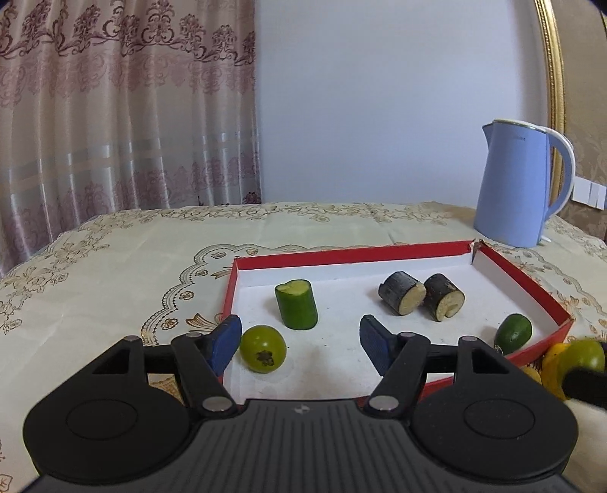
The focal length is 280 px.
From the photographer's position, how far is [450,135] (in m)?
0.940

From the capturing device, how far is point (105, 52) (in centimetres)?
52.0

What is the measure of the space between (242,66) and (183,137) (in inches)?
19.84

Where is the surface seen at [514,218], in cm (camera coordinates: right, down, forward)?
(38.6, -6.1, 40.7)

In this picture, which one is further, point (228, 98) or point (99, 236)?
point (228, 98)

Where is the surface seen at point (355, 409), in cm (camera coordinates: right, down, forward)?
(1.2, 3.6, 5.8)

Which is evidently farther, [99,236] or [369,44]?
[369,44]

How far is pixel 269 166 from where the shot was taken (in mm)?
1307

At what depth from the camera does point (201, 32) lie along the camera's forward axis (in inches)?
34.19

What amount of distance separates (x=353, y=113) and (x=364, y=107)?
0.186 feet

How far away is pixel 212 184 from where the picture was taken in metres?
1.161

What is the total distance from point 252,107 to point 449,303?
125.4 centimetres

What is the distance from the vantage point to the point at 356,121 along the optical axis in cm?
108.1

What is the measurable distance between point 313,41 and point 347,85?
263 millimetres

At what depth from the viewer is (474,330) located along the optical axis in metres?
0.228

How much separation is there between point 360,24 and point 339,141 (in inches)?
21.54

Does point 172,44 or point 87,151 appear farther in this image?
point 172,44

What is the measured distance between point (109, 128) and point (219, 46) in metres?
0.621

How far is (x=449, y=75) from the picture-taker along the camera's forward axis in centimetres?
81.9

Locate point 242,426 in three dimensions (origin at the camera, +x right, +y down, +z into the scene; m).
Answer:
(-0.013, 0.037, 0.051)

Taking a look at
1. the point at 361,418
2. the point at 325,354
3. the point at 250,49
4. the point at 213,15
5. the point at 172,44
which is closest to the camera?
the point at 361,418

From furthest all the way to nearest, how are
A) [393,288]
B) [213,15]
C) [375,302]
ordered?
[213,15]
[375,302]
[393,288]

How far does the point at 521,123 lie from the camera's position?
0.348m
